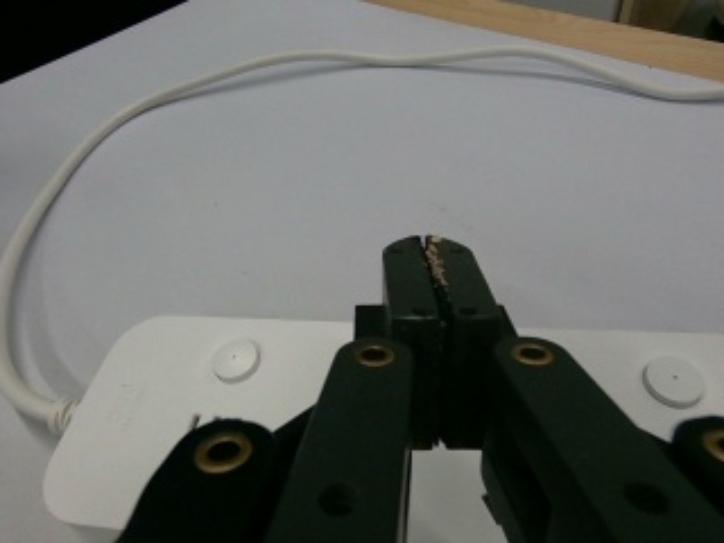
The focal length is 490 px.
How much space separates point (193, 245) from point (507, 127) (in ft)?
0.594

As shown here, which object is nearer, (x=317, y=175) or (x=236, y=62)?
(x=317, y=175)

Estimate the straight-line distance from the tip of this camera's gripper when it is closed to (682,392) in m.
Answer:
0.076

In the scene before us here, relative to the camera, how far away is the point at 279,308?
205 mm

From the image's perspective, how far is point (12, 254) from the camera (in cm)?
24.1

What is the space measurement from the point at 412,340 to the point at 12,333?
20.9 cm

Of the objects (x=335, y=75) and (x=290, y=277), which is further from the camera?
(x=335, y=75)

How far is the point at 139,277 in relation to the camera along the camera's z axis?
0.754 feet

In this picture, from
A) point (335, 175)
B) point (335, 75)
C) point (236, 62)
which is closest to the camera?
point (335, 175)

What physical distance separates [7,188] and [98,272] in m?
0.121

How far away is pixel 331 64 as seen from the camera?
36.3 cm

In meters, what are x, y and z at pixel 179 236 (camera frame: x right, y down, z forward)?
(-0.090, -0.017, 0.247)

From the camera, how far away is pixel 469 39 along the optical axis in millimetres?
359

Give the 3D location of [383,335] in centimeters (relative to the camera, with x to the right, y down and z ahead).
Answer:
(0.4, 1.2, 8.8)

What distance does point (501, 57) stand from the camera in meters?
0.333

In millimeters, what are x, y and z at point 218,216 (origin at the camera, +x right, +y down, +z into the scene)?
(-73, -28, 253)

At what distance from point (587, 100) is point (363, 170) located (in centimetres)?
14.0

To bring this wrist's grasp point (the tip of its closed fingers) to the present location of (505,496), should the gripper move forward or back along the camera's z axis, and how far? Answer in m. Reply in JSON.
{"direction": "back", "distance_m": 0.043}

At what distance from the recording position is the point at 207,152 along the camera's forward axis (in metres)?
0.298

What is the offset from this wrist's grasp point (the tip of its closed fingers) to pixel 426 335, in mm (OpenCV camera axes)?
(-2, 4, -31)

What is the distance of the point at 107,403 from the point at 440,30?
354mm

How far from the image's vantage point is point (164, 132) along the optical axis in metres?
0.323

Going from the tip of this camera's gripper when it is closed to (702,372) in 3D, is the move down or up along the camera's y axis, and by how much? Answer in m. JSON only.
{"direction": "down", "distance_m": 0.021}

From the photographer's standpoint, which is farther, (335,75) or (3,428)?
(335,75)

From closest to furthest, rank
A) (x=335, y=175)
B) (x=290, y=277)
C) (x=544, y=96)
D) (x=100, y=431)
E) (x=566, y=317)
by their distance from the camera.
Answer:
(x=100, y=431) → (x=566, y=317) → (x=290, y=277) → (x=335, y=175) → (x=544, y=96)

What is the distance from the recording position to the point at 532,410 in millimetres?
61

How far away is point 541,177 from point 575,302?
0.080 m
